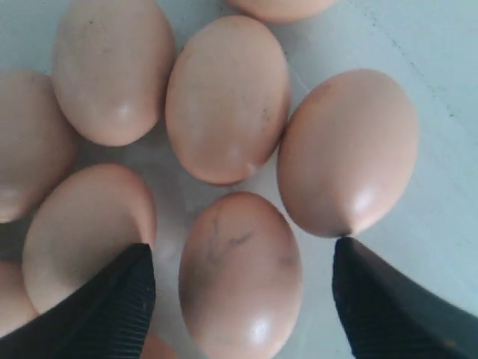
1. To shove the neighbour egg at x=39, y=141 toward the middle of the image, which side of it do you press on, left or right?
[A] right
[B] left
[B]
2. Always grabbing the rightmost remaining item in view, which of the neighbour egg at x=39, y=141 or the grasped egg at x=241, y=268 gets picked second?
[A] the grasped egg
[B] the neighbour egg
[B]
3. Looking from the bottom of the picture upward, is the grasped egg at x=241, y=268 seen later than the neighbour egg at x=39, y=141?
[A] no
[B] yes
[A]
